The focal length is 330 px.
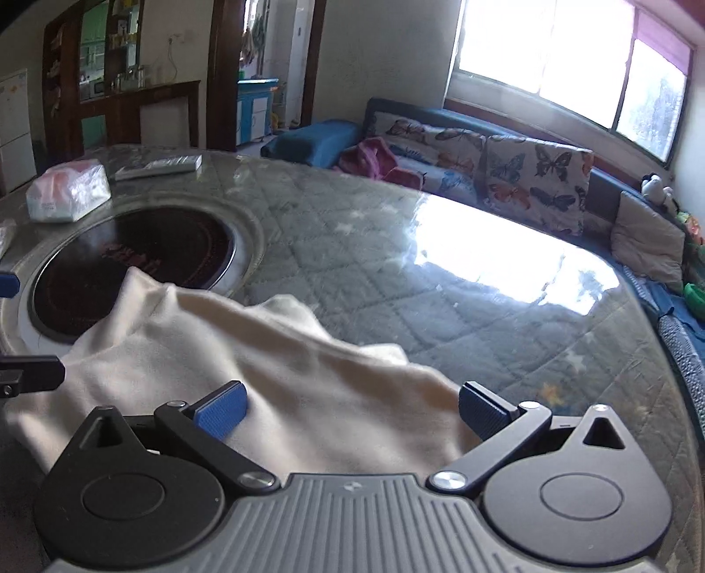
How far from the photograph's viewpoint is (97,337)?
0.521 feet

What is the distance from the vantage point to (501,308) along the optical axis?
28.1 cm

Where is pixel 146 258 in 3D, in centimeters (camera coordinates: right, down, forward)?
(-20.3, -4.6, 27.3)

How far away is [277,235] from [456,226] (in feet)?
0.738

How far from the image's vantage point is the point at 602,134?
1.686 meters

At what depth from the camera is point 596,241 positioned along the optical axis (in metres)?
1.445

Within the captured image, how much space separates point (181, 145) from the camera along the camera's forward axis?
2097 mm

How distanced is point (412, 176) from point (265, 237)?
1107 mm

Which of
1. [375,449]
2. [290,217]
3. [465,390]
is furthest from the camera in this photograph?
[290,217]

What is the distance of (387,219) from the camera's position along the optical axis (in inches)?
15.17

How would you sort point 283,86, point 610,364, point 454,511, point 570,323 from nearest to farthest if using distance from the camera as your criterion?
point 454,511 → point 610,364 → point 570,323 → point 283,86

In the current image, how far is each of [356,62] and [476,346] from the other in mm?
1930

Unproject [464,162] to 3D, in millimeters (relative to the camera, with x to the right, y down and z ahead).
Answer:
(562, -730, 1488)

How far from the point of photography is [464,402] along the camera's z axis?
12.1cm

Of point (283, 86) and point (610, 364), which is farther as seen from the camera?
point (283, 86)

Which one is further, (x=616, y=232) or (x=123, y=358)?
(x=616, y=232)

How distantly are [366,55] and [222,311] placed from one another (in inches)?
76.27

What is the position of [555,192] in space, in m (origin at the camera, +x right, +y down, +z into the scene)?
(1.045, -0.585, 1.389)

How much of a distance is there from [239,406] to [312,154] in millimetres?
1191

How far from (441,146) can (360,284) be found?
1502 millimetres

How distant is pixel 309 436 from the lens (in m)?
0.145

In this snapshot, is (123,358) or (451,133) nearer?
(123,358)

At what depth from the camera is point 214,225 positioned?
0.334 meters
